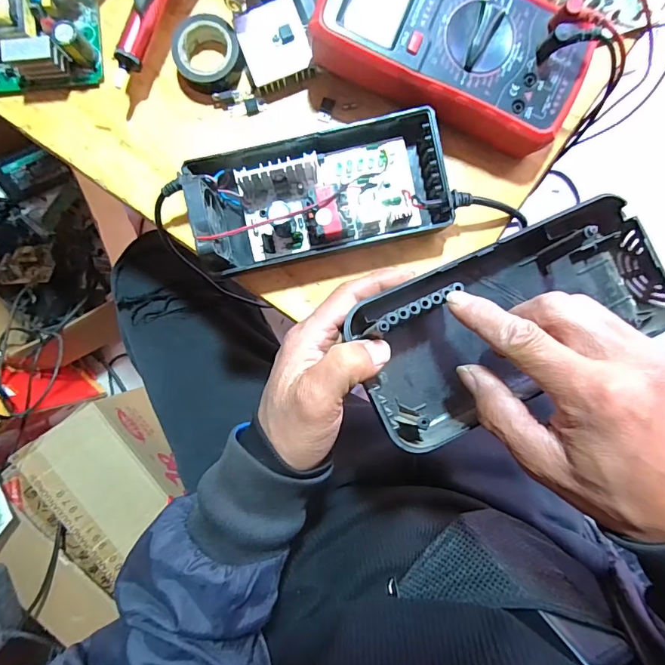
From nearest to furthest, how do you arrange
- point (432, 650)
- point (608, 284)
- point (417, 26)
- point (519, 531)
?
point (432, 650), point (417, 26), point (608, 284), point (519, 531)

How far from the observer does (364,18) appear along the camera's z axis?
385 millimetres

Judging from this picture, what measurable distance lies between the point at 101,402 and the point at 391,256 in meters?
0.511

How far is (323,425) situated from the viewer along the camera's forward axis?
241mm

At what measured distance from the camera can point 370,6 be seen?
1.271 ft

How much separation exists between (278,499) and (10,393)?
61.5 cm

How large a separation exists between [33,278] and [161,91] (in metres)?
0.607

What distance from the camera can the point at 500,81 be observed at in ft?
0.938

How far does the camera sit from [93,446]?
1.890ft

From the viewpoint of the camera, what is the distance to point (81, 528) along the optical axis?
0.562 m

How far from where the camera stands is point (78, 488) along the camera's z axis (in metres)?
0.563

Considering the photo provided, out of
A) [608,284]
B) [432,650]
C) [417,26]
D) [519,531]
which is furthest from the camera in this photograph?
[519,531]

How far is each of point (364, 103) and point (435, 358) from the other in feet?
0.658

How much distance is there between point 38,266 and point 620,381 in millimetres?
913

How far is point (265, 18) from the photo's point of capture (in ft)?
1.042

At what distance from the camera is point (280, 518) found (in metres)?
0.275

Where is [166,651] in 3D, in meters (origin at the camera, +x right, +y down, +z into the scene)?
(-0.103, 0.199, 0.261)

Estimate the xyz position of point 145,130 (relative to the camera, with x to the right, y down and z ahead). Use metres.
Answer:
(-0.145, -0.157, 0.333)

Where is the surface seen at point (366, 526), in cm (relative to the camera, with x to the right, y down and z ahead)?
(3.1, 17.6, 38.1)

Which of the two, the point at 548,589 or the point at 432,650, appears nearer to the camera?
the point at 432,650

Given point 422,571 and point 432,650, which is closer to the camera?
point 432,650

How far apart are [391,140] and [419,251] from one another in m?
0.084
